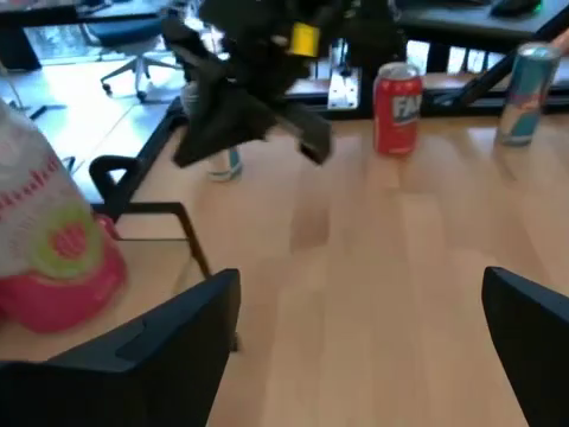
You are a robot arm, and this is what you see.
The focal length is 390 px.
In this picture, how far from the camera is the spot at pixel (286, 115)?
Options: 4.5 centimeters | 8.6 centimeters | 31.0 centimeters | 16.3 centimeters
31.0 centimeters
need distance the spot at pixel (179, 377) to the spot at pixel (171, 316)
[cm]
1.2 centimeters
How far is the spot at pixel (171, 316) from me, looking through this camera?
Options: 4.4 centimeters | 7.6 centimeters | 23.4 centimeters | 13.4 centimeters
7.6 centimeters
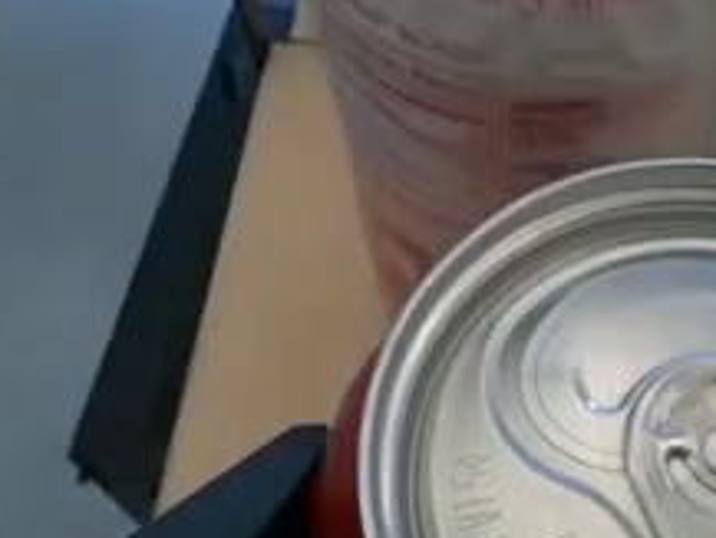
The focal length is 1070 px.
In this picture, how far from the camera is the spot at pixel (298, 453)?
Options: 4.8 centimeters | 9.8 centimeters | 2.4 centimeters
9.8 centimeters
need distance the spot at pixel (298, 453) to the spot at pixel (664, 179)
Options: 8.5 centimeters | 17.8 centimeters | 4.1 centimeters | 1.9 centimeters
4.1 centimeters
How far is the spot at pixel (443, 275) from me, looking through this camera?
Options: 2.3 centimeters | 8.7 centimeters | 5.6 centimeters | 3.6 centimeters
8.7 centimeters
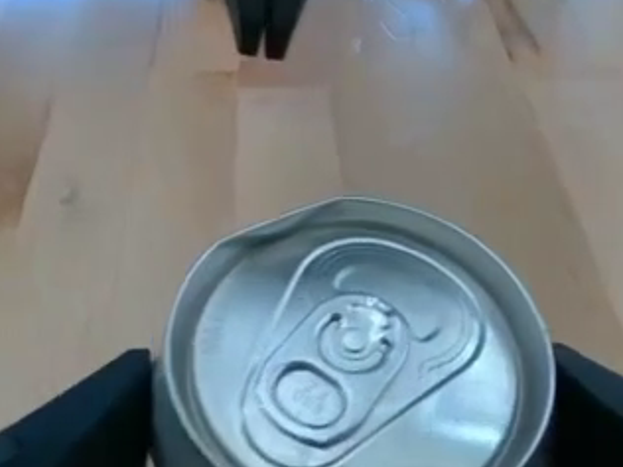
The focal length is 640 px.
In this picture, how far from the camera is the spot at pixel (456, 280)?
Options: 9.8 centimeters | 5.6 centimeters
9.8 centimeters
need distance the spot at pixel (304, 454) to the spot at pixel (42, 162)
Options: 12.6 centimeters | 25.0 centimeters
25.0 centimeters
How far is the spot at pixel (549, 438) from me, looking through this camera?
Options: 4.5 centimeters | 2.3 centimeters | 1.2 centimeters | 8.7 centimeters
8.7 centimeters
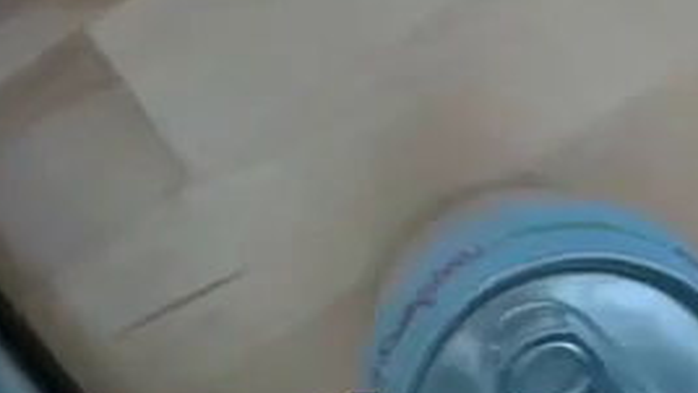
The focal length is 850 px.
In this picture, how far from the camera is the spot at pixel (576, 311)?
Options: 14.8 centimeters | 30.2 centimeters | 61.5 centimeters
14.8 centimeters
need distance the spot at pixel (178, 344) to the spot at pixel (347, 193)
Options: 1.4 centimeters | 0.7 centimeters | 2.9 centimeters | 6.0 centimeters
6.0 centimeters
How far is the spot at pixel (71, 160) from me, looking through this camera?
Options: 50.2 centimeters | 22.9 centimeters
22.9 centimeters
